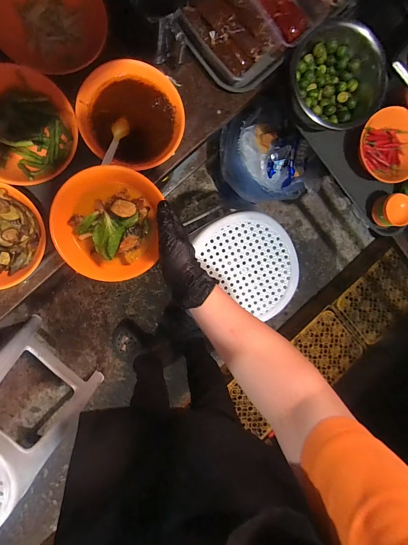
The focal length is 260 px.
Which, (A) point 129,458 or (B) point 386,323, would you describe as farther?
(B) point 386,323

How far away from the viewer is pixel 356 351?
1120mm

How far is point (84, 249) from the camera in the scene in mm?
380

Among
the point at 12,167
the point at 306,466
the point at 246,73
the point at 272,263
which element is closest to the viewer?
the point at 306,466

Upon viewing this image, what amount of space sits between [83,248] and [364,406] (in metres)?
1.602

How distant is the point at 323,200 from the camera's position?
113.0 centimetres

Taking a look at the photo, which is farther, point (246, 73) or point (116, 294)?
point (116, 294)

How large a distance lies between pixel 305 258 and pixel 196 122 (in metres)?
0.827

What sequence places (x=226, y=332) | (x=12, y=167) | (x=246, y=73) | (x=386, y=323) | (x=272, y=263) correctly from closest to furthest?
1. (x=226, y=332)
2. (x=12, y=167)
3. (x=246, y=73)
4. (x=272, y=263)
5. (x=386, y=323)

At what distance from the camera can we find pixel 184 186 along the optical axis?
1.008 m

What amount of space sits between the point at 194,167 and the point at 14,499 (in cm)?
102.8

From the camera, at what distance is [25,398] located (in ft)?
3.339

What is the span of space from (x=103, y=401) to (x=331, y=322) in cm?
96.0

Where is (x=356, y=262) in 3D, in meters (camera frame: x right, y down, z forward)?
(0.653, -0.047, 1.148)

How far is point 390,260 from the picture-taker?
1.096 m

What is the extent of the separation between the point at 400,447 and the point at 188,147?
65.78 inches

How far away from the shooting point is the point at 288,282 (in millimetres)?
647

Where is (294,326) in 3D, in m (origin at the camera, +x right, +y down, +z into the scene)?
(0.396, 0.233, 1.190)

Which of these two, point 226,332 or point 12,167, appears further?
point 12,167

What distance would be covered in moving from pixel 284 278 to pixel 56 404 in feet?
3.230

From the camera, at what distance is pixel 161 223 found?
355 millimetres

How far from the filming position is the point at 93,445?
1.711 ft

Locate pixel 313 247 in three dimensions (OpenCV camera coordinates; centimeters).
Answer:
(47.3, -11.4, 114.7)
